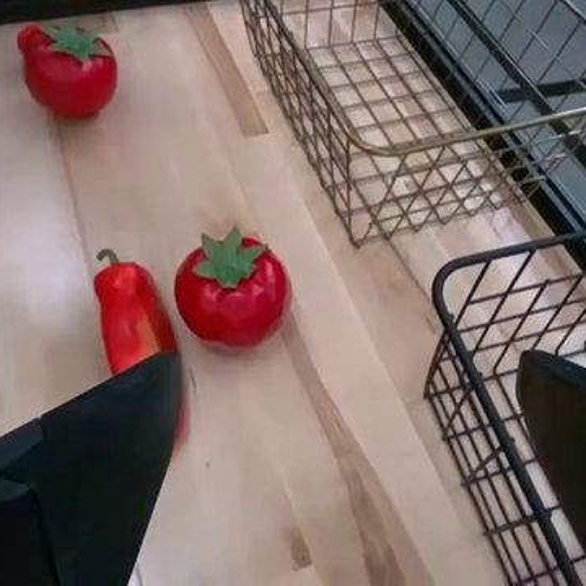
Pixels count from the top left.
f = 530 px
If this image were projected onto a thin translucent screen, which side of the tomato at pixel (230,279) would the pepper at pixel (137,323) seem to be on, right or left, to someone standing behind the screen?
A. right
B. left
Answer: A
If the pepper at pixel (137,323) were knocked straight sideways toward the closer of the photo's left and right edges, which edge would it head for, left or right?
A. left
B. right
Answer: A
